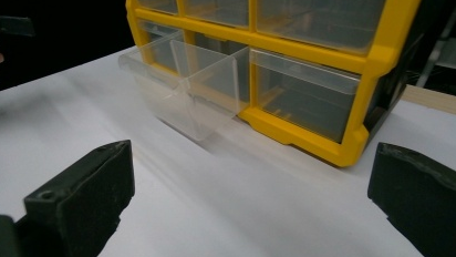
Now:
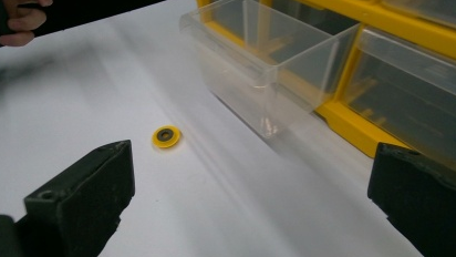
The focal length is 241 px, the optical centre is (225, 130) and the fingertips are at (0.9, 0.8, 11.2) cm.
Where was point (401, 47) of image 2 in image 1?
[272, 56]
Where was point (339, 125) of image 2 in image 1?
[257, 124]
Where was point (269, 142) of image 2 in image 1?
[204, 146]
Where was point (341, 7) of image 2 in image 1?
[235, 37]
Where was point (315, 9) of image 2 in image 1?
[222, 41]
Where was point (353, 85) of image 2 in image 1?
[264, 94]
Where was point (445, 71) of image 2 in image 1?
[299, 67]
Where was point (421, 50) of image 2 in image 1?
[285, 57]
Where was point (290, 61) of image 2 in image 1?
[198, 74]
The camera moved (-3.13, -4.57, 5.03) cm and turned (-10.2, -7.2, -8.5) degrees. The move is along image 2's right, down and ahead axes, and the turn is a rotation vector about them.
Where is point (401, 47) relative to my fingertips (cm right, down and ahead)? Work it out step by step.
In image 1: (272, 56)
Lens distortion: small
Corrected for the turn = (272, 56) rotated by (10.2, 7.2, 8.5) degrees = (324, 13)
Shift in x = 324 - 401 = -77 px
Pixels from centre = 324 - 225 = 99 px
Depth = (focal length * move right - pixels from centre * move ahead) / shift = (241 * (-3.13) - 99 * 5.03) / (-77) = (-754.33 - 497.97) / (-77) = -1252.3 / (-77) = 16.3 cm
Right of the camera = (x - centre x) * depth / focal length = (401 - 225) * 16.3 / 241 = 11.9 cm
Down from the camera = (y - centre y) * depth / focal length = (47 - 130) * 16.3 / 241 = -5.6 cm
From the fingertips = (right, down, depth) - fingertips = (11.9, -5.6, 16.3) - (0.9, 0.8, 11.2) = (11.0, -6.4, 5.1) cm
Is that point where the fingertips would close? no
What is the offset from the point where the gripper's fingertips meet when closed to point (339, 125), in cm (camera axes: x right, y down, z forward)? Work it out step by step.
In image 1: (257, 124)
Lens distortion: small
Corrected for the turn = (257, 124) rotated by (10.2, 7.2, 8.5) degrees = (293, 87)
Shift in x = 293 - 339 = -46 px
Pixels from centre = 293 - 225 = 68 px
Depth = (focal length * move right - pixels from centre * move ahead) / shift = (241 * (-3.13) - 68 * 5.03) / (-46) = (-754.33 - 342.04) / (-46) = -1096.37 / (-46) = 23.8 cm
Right of the camera = (x - centre x) * depth / focal length = (339 - 225) * 23.8 / 241 = 11.3 cm
Down from the camera = (y - centre y) * depth / focal length = (125 - 130) * 23.8 / 241 = -0.5 cm
From the fingertips = (right, down, depth) - fingertips = (11.3, -0.5, 23.8) - (0.9, 0.8, 11.2) = (10.4, -1.3, 12.6) cm
Is that point where the fingertips would close? no
